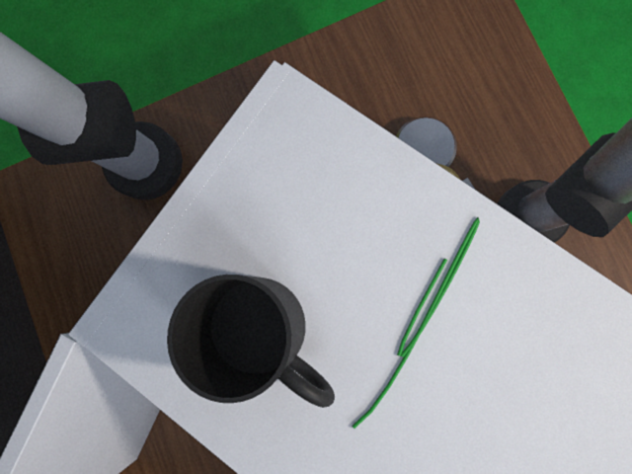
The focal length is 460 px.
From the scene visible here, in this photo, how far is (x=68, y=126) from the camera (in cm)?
46.7

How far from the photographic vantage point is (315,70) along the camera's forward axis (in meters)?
0.69

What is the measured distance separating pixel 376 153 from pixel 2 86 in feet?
1.01

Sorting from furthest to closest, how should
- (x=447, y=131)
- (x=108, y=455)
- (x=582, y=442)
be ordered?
(x=447, y=131) > (x=108, y=455) > (x=582, y=442)

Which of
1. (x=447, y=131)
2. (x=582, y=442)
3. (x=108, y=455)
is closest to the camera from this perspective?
(x=582, y=442)

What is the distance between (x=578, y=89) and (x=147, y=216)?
4.230ft

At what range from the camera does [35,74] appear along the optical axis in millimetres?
404

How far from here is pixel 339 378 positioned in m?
0.34

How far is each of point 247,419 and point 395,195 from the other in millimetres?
200

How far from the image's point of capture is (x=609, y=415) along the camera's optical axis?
1.057 feet

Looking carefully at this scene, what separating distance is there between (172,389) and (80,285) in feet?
1.37

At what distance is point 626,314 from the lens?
0.33 meters

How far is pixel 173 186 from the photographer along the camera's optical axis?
0.69 meters

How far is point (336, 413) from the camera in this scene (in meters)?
0.34

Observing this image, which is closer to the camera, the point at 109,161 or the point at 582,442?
the point at 582,442

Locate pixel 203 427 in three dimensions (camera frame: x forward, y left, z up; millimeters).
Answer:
(343, 83, -141)

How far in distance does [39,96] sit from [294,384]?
348 mm

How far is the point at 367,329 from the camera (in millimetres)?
342

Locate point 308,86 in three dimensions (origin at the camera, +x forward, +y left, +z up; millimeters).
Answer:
(366, 6, 119)

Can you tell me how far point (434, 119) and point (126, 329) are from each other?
47.8 centimetres

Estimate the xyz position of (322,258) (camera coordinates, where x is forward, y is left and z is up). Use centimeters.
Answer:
(35.0, -0.5, -1.6)

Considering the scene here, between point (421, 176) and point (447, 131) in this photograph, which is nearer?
point (421, 176)
